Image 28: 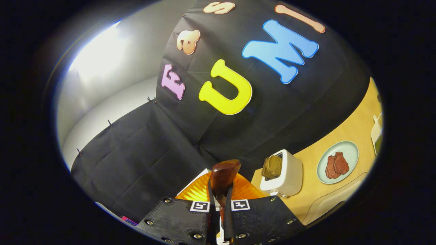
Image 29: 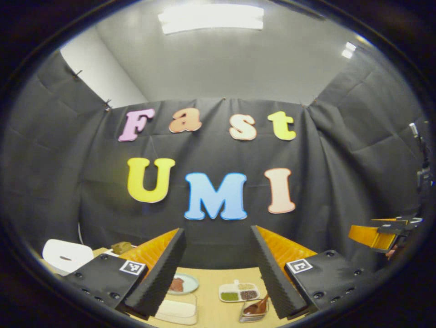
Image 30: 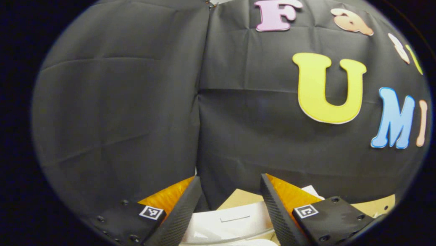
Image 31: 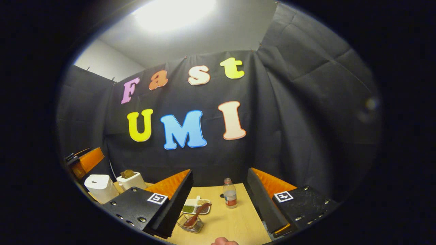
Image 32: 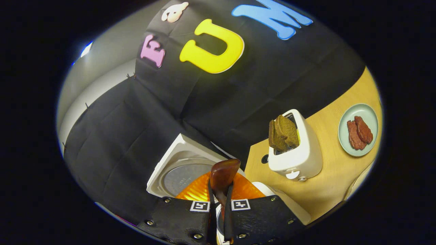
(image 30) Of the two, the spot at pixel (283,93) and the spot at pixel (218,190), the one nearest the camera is the spot at pixel (283,93).
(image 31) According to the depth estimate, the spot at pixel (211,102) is 32 inches from the camera.
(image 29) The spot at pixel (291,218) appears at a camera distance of 23 inches.
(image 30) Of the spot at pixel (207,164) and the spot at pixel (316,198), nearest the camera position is the spot at pixel (316,198).
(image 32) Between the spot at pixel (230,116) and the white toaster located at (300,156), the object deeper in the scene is the spot at pixel (230,116).
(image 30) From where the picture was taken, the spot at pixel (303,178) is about 21 inches away.
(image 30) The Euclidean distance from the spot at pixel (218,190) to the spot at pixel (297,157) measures 23 inches.
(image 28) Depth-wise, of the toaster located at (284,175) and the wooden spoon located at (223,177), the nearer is the wooden spoon.
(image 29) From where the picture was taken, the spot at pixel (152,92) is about 82 inches away.
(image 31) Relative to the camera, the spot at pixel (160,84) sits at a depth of 33 inches.
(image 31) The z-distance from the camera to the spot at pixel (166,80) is 33 inches.
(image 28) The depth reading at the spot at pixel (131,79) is 52 inches.
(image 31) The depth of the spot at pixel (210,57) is 35 inches.
